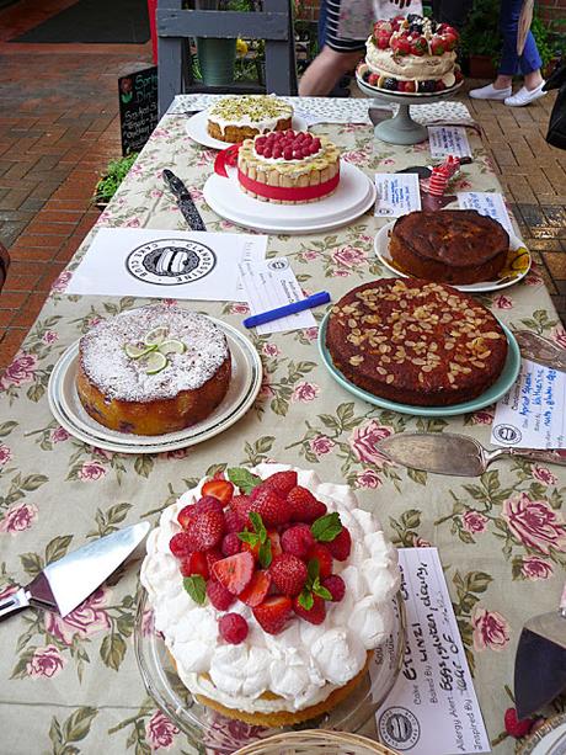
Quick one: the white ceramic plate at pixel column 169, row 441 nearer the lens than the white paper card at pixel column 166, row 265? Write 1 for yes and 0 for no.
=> 1
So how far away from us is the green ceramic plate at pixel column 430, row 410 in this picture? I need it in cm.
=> 128.4 cm
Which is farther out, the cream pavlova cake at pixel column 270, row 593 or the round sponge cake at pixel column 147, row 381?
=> the round sponge cake
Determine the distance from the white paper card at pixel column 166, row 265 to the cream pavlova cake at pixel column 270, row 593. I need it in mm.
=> 734 mm
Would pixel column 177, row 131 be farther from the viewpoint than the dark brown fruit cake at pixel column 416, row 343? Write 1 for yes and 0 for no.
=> 1
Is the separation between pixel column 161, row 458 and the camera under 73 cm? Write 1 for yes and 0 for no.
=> 0
